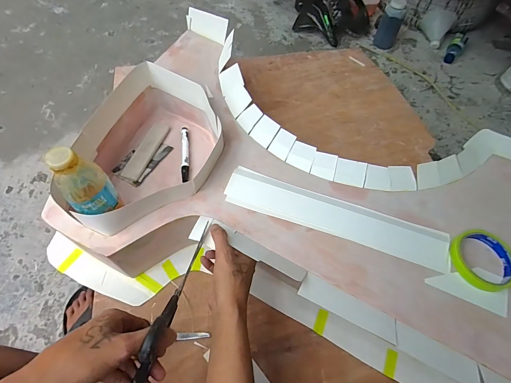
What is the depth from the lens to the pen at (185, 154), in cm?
63.3
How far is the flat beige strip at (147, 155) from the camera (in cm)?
63.2
